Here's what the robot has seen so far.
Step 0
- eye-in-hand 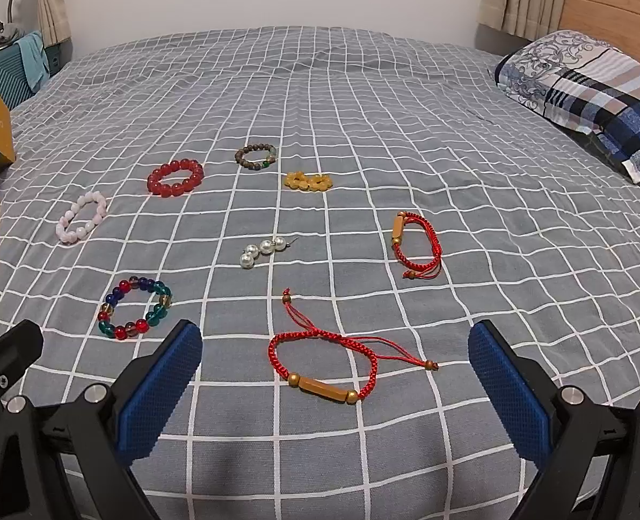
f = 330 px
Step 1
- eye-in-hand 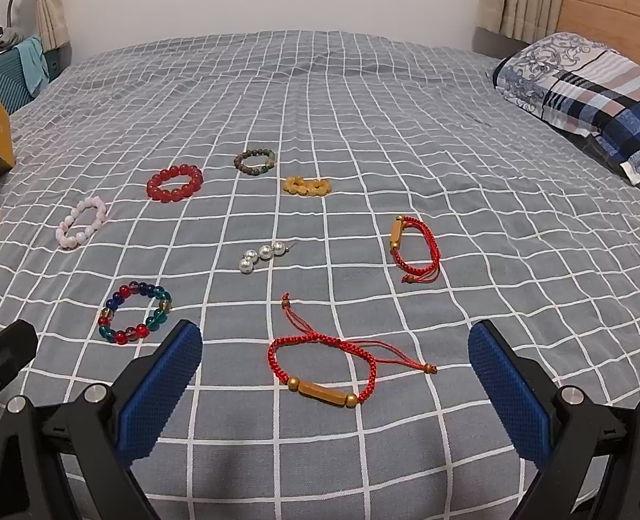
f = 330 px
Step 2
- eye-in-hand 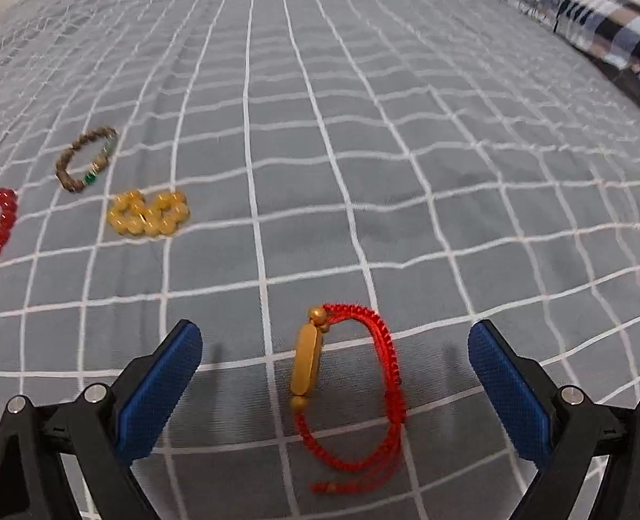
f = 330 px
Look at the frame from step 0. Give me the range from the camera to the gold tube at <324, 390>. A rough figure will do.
7 in

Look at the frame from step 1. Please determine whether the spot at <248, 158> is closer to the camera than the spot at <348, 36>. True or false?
True

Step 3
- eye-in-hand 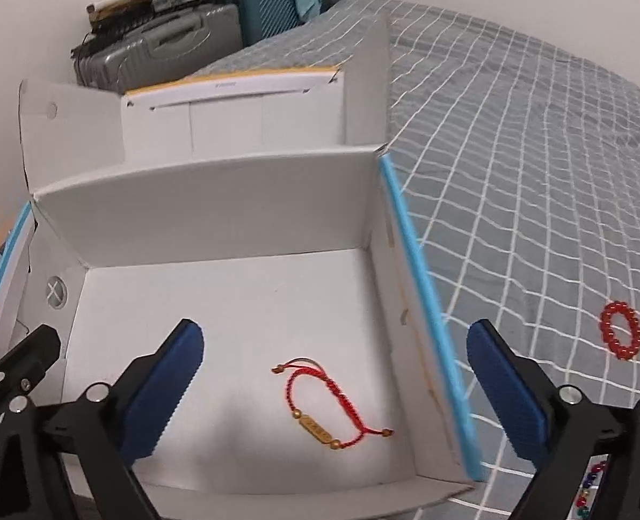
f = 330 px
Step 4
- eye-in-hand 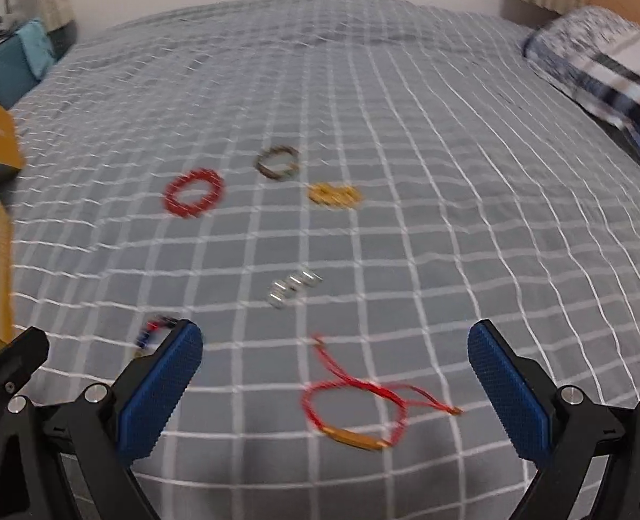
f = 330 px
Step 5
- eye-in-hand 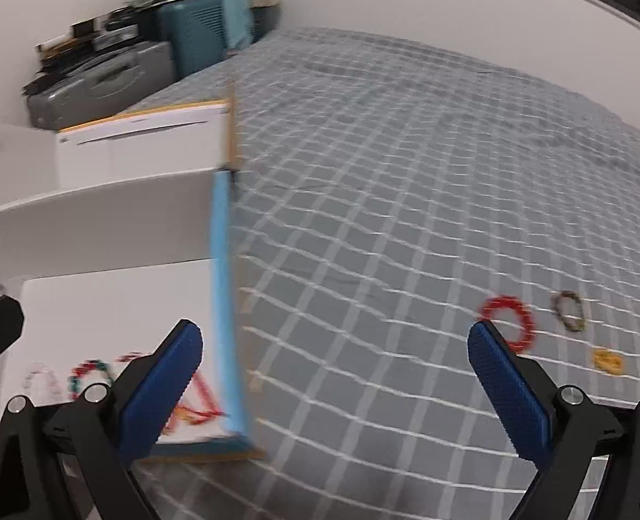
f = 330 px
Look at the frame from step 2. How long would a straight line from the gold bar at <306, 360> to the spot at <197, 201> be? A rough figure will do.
4 in

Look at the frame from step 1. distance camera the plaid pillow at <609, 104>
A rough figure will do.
17 in

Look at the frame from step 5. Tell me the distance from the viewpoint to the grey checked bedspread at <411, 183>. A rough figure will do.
20 in

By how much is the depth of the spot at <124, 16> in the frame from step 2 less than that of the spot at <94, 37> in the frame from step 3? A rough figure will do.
7 in

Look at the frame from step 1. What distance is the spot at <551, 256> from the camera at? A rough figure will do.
12 in

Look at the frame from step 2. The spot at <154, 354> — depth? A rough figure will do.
3 in

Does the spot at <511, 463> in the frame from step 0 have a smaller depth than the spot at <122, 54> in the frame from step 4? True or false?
True

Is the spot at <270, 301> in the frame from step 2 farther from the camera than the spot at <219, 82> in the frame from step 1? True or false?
False

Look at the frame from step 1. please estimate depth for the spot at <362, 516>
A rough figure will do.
6 in

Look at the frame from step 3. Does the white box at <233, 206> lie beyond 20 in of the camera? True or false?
False

